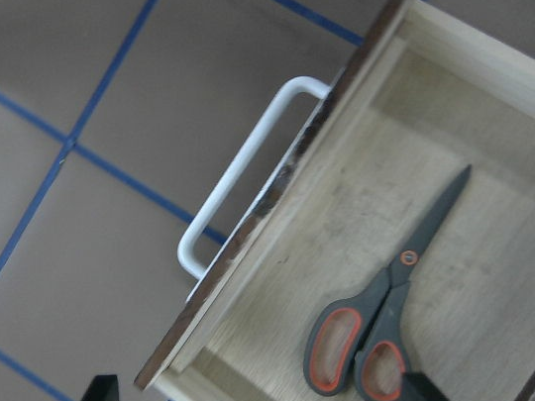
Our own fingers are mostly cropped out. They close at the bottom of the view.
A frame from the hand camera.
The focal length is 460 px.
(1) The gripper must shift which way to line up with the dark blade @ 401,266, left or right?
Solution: The dark blade @ 401,266? right.
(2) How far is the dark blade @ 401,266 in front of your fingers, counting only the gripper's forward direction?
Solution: That'd be 0.177 m.
